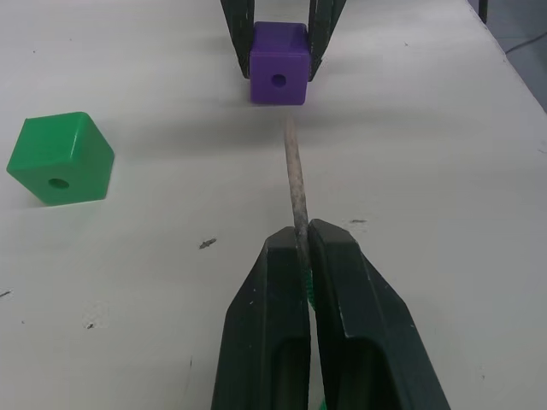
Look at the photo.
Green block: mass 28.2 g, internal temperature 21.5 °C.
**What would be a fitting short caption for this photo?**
Robot grippers with colored blocks

**What's the distance from my viewpoint to the purple block at (279, 74)?**
Approximately 0.165 meters.

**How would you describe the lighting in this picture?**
The lighting is soft and fairly even, with faint shadows on the pale surface.

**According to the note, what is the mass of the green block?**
The green block has a mass of 28.2 g.

**Is the spot at (59, 166) nearer the camera than the spot at (282, 49), or is it the reverse?**
The spot at (59, 166).

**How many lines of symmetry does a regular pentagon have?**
A regular pentagon has five lines of symmetry.

**Is the spot at (371, 171) nearer to the point the photo was taken from than the spot at (309, 252)?**
No.

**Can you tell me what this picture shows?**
A dark gripper holds a thin stick pointing toward a purple block held between another pair of dark fingers, with a green block resting on a scuffed white surface.

